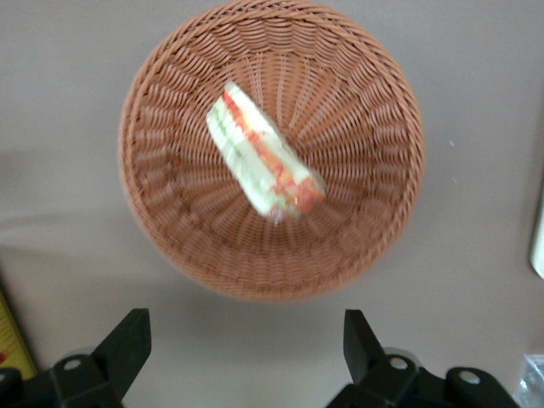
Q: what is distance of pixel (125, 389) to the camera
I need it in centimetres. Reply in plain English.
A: Pixel (125, 389) sits about 12 cm away.
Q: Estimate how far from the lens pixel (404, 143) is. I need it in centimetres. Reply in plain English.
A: The depth is 31 cm.
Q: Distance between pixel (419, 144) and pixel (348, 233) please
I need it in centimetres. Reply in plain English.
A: That's roughly 12 cm.
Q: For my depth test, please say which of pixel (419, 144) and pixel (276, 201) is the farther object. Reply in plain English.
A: It's pixel (419, 144).
